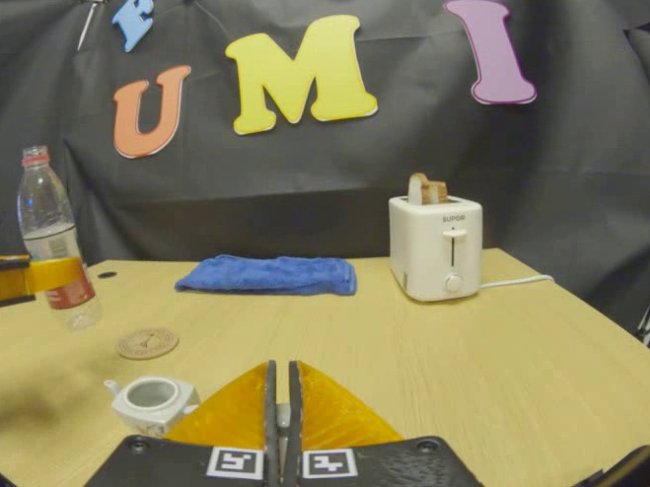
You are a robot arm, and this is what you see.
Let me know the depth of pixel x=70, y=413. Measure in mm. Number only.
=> 200
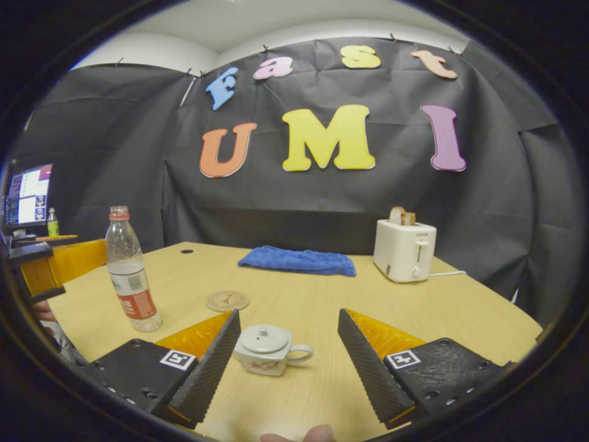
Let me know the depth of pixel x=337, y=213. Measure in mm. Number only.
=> 696
